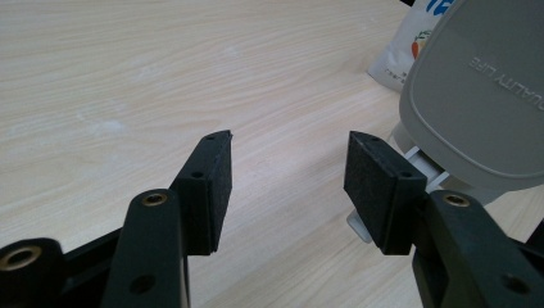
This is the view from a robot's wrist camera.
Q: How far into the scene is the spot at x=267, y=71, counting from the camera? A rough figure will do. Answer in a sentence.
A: Along the camera's viewing axis, the spot at x=267, y=71 is 33 cm out.
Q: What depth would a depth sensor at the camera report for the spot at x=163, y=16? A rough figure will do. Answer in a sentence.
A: In this image, the depth of the spot at x=163, y=16 is roughly 37 cm.
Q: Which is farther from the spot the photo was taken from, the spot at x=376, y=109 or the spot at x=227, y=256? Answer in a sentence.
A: Given the spot at x=376, y=109 and the spot at x=227, y=256, the farther one from the lens is the spot at x=376, y=109.
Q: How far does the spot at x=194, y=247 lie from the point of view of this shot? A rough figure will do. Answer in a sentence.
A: From where the picture was taken, the spot at x=194, y=247 is about 9 cm away.
